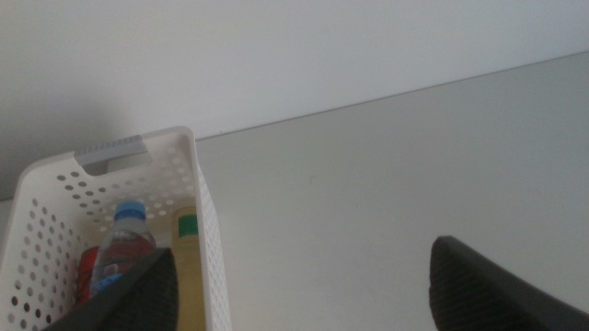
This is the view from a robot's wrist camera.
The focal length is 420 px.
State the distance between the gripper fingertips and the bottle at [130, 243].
0.364 m.
